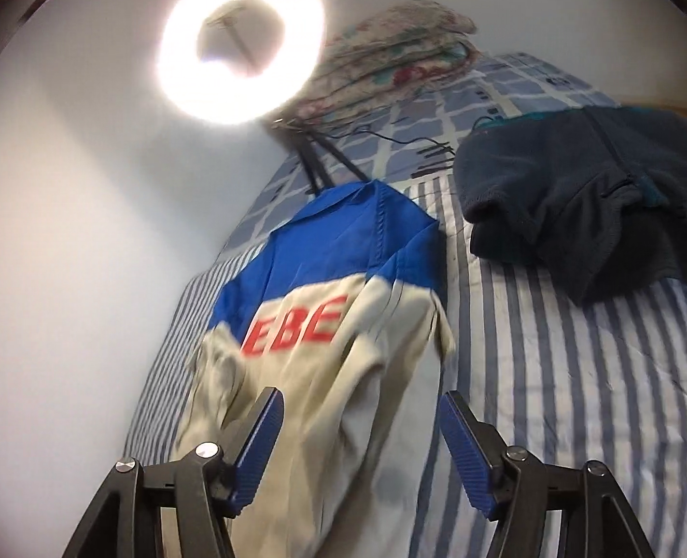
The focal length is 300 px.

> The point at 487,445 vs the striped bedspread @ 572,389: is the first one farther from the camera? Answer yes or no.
no
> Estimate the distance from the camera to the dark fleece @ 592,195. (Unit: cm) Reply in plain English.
Its depth is about 15.8 cm.
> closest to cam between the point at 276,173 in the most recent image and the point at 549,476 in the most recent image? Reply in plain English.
The closer one is the point at 549,476 in the most recent image.
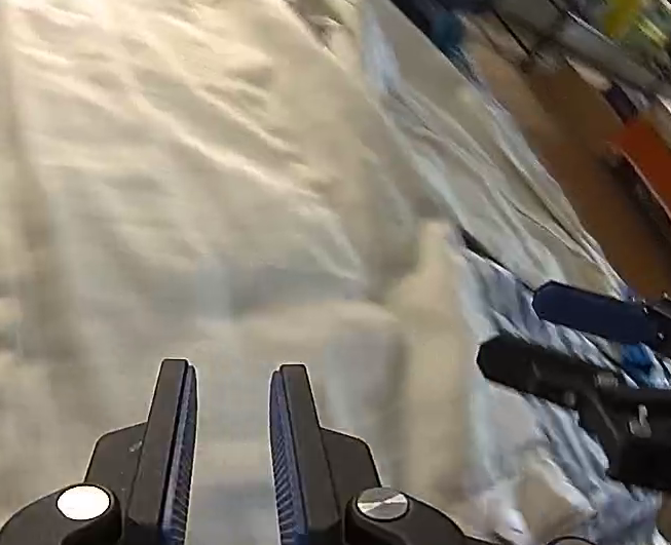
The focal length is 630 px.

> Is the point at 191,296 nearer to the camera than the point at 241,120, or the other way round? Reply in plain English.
The point at 191,296 is nearer the lens.
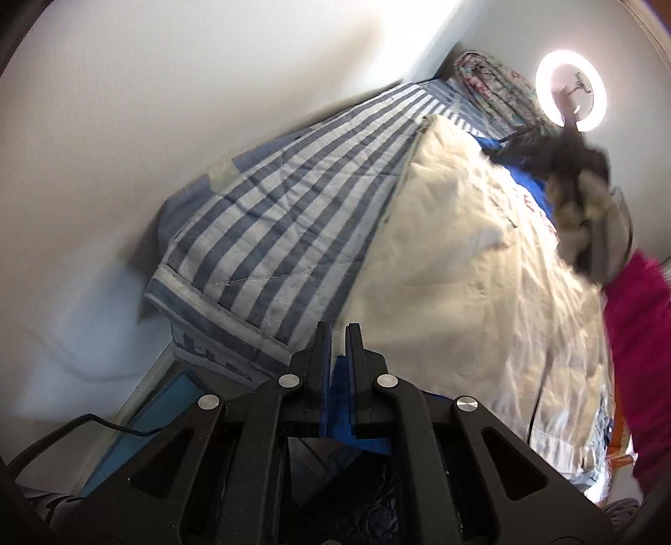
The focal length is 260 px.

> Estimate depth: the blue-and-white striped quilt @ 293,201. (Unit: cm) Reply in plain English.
21.7 cm, roughly.
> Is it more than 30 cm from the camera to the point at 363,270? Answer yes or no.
no
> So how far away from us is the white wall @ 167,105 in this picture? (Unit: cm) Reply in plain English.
Looks like 11.2 cm.
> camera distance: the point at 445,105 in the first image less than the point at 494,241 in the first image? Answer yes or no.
no
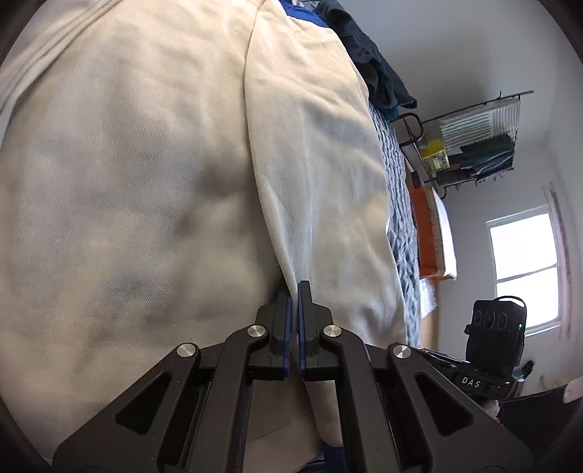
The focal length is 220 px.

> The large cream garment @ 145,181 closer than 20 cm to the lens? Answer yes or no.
yes
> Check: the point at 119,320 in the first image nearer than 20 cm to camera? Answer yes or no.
no
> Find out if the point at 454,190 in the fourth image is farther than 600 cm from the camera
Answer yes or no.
no
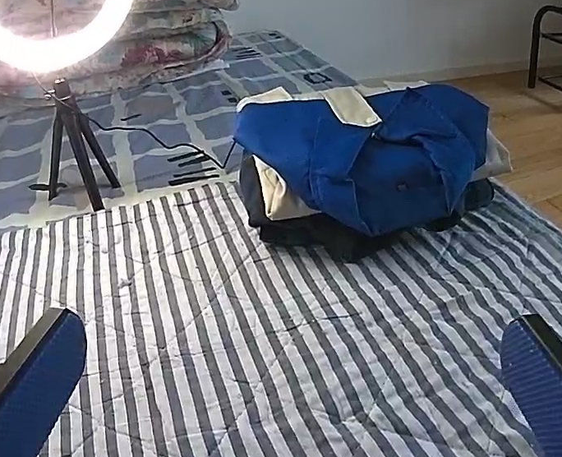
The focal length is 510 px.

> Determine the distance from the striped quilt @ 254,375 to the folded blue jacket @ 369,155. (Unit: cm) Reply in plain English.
Just about 30.3 cm.
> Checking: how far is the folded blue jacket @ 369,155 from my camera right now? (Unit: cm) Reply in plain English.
It's roughly 61.8 cm from the lens.
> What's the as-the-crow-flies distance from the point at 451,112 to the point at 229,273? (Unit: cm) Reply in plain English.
It's about 36.5 cm.
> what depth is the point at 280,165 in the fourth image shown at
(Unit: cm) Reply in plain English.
Its depth is about 12.6 cm.
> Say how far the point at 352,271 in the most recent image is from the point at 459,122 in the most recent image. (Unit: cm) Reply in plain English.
About 25.3 cm apart.
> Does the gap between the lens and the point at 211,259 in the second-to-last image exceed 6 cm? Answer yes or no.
yes
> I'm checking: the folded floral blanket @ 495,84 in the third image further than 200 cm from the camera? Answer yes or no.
no
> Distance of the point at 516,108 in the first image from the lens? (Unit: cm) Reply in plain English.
The depth is 47.9 cm.
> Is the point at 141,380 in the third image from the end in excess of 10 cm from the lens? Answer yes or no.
yes
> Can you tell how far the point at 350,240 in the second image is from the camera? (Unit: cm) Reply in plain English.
Around 43.1 cm.
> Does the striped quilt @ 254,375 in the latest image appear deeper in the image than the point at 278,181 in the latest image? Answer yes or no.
no
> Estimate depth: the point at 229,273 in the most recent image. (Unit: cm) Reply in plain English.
60.2 cm, roughly.
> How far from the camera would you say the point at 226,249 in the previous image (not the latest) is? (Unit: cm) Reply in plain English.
Its depth is about 10.6 cm.
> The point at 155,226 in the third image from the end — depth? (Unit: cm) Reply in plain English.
Its depth is about 18.0 cm.
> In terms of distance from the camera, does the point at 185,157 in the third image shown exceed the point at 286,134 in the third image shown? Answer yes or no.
no
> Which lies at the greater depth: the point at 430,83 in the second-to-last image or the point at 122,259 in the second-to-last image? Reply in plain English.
The point at 430,83 in the second-to-last image is deeper.
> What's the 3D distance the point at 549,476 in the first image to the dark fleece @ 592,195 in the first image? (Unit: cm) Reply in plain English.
20.5 cm
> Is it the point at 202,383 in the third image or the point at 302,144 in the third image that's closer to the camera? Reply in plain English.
Closer: the point at 302,144 in the third image
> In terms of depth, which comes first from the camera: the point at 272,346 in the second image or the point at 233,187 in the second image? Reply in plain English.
The point at 272,346 in the second image, it seems.
